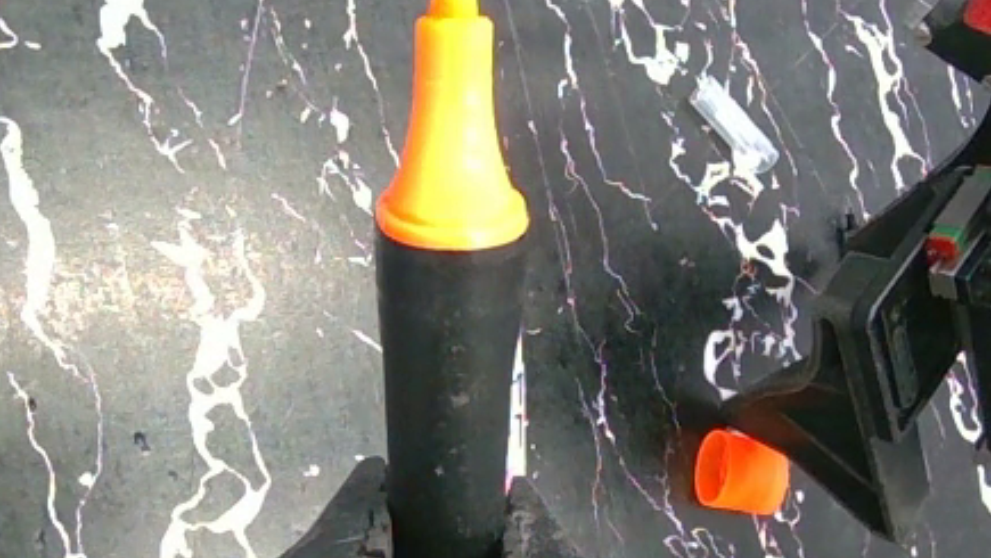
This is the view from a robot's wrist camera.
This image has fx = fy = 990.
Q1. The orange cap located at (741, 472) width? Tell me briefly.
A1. Approximately 3.5 centimeters.

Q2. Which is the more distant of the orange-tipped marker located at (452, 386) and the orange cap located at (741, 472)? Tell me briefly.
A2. It would be the orange cap.

